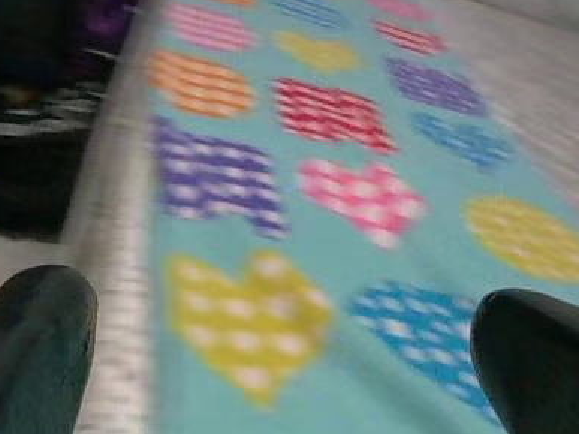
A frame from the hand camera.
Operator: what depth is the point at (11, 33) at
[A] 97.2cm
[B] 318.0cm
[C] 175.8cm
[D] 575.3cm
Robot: A
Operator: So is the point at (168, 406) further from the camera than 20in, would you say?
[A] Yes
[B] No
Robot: B
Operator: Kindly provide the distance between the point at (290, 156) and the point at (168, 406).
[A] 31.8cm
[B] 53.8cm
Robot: A
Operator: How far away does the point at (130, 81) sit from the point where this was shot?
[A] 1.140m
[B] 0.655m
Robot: B
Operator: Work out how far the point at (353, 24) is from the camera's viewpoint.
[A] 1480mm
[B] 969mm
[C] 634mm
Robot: B
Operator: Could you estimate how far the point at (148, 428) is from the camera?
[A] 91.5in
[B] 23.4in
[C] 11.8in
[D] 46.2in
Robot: C
